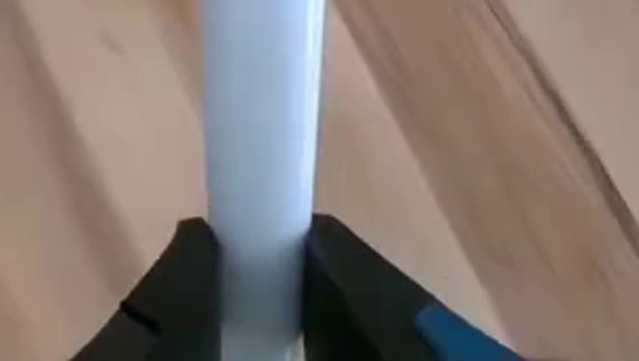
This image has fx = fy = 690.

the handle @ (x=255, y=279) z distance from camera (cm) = 9.6
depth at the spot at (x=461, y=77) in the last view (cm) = 20.4
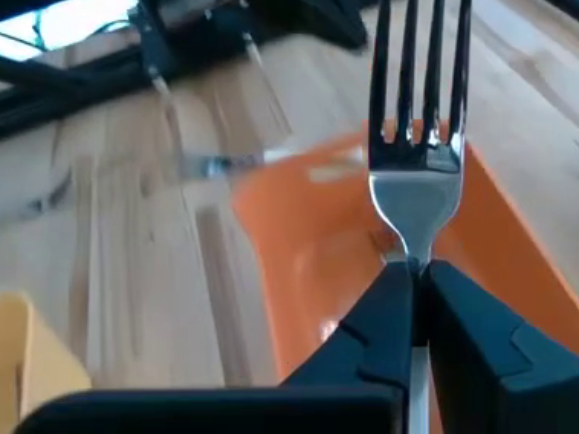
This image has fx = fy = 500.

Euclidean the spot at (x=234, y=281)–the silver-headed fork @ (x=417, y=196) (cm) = 27.4
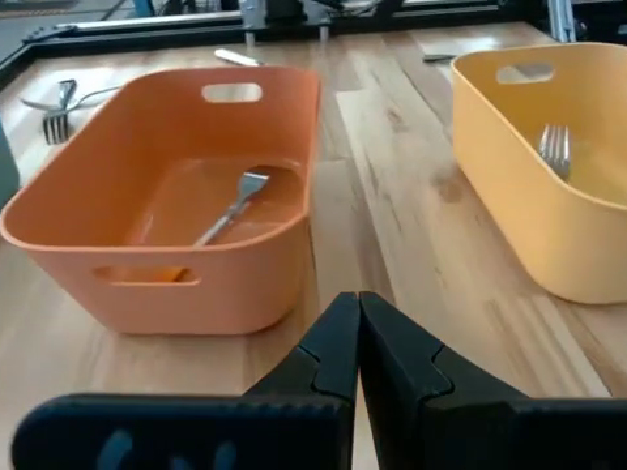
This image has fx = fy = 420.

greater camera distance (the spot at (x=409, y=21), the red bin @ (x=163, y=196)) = spot at (x=409, y=21)
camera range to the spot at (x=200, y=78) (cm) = 31.9
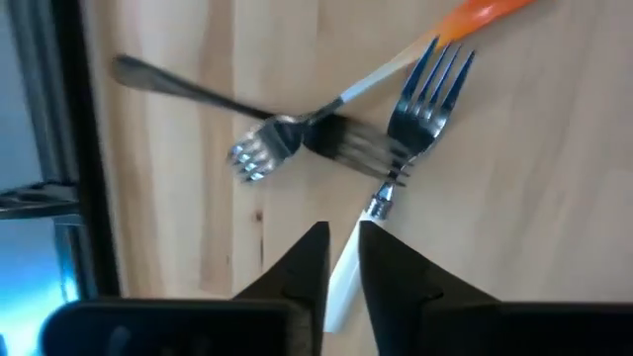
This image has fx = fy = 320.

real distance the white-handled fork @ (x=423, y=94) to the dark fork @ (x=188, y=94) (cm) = 12.0
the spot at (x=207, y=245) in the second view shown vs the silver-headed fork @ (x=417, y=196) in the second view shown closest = silver-headed fork @ (x=417, y=196) in the second view shown
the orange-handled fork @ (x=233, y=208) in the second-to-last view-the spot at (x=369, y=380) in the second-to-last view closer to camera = spot at (x=369, y=380) in the second-to-last view
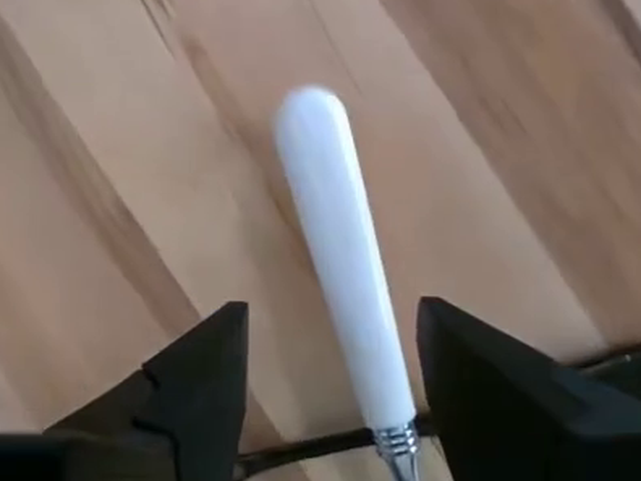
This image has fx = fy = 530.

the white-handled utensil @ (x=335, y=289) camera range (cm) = 13.2
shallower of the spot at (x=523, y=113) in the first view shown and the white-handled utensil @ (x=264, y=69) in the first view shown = white-handled utensil @ (x=264, y=69) in the first view shown
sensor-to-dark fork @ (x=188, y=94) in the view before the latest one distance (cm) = 17.0
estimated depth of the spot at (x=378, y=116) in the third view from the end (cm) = 42.8
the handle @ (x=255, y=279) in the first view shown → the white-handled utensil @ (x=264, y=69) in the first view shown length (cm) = 2.9
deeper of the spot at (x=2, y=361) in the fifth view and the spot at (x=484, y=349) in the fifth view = spot at (x=2, y=361) in the fifth view
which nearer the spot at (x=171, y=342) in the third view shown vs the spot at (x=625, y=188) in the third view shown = spot at (x=171, y=342) in the third view shown
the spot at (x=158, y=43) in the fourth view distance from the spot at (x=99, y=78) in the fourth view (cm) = 4.7
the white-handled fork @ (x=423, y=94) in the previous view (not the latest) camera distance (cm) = 13.9
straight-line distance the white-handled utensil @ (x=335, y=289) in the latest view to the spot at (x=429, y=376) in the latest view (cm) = 3.9
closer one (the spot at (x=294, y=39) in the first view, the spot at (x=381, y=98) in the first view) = spot at (x=294, y=39) in the first view
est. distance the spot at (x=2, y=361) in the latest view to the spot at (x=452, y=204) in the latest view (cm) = 14.5
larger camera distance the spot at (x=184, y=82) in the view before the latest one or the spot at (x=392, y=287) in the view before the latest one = spot at (x=184, y=82) in the view before the latest one
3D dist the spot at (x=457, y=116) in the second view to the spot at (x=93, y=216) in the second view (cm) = 40.7
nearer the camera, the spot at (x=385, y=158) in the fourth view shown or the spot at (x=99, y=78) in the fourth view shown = spot at (x=385, y=158) in the fourth view shown
